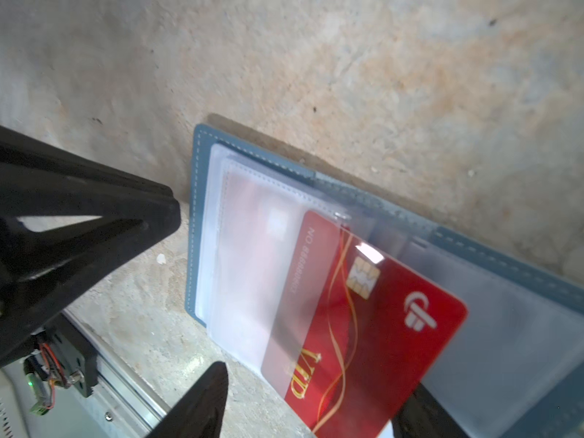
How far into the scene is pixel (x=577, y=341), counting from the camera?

~2.5 inches

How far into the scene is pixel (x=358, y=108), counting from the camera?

~3.3 inches

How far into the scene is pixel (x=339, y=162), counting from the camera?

~3.5 inches

